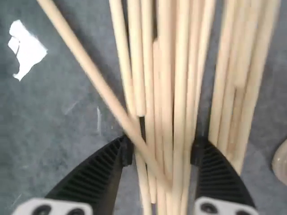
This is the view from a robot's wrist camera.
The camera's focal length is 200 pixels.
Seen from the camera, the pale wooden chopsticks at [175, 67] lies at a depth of 4.2 inches.
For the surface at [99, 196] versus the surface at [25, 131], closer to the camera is the surface at [99, 196].
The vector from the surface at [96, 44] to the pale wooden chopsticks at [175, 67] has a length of 1.6 inches.
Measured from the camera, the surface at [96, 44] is 4.0 inches away.
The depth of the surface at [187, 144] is 4.7 inches.
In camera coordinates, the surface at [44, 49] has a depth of 4.0 inches.
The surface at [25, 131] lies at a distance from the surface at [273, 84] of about 5.5 inches.
